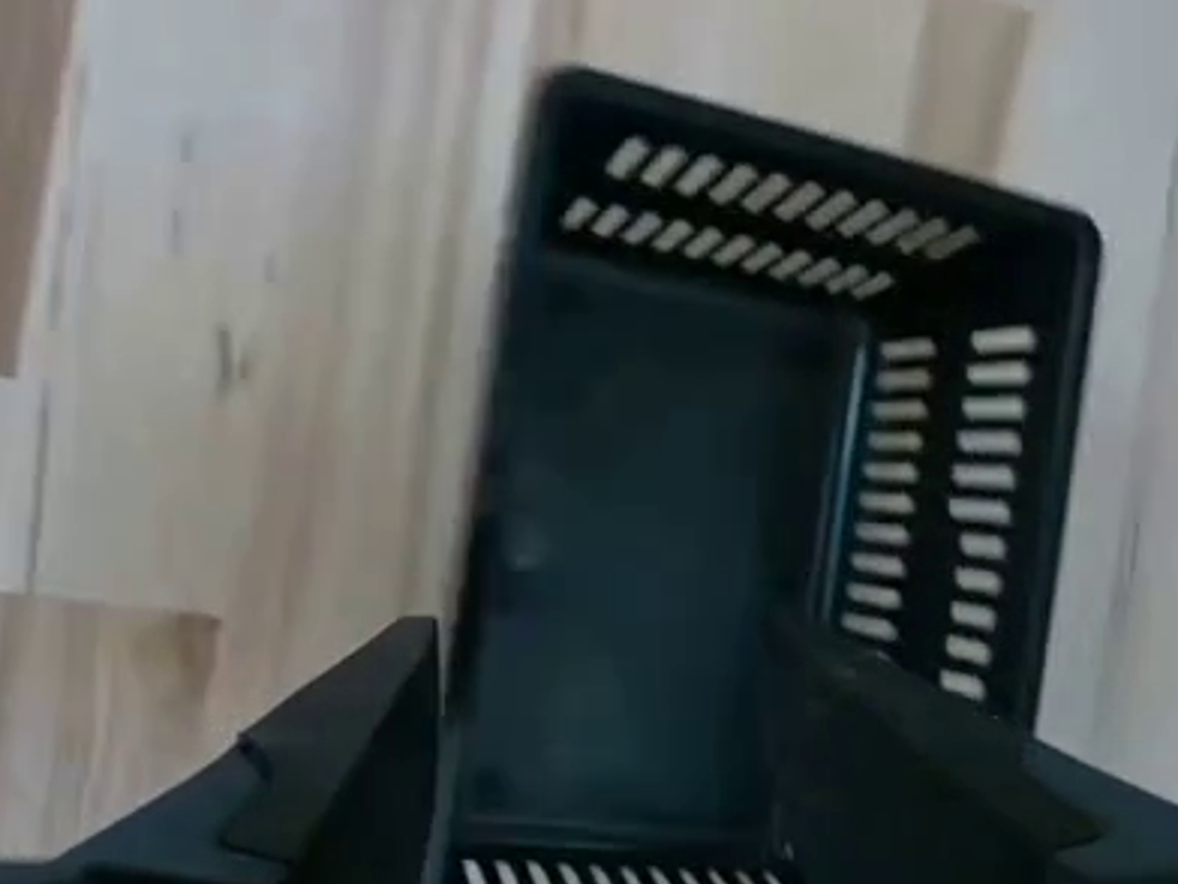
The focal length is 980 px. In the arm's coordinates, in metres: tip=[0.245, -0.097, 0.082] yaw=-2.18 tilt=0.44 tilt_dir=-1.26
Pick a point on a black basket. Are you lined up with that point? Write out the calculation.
Black basket: pixel (788, 377)
Spot straight below the gripper: (446, 583)
Gap right in the picture: about 0.080 m
Gap up in the picture: about 0.046 m
Picture right, in the arm's axes = (cos(yaw), sin(yaw)) = (cos(-2.18), sin(-2.18)) = (-0.572, -0.820)
Picture up, in the arm's axes = (-sin(yaw), cos(yaw)) = (0.820, -0.572)
Move = gap right * picture right + gap up * picture up = 0.080 * (-0.572, -0.820) + 0.046 * (0.820, -0.572) = (-0.008, -0.092) m
Target = tip + move = (0.245, -0.097) + (-0.008, -0.092) = (0.237, -0.189) m
Distance to move = sqrt((-0.008)^2 + (-0.092)^2) = 0.092 m
Lined up (within 0.02 m)? 0.092 >= 0.02, so no
